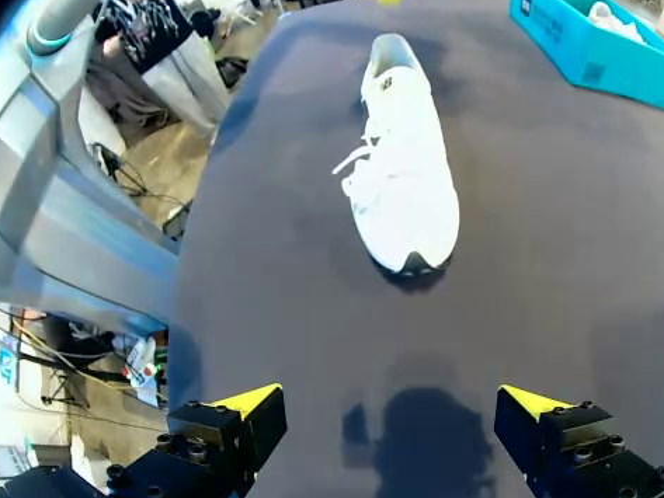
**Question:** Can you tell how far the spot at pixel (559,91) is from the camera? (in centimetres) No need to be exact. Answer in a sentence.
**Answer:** In camera coordinates, the spot at pixel (559,91) has a depth of 33cm.

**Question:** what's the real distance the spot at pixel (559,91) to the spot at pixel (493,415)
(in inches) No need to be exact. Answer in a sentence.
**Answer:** Measured in 3D, the distance from the spot at pixel (559,91) to the spot at pixel (493,415) is 20in.

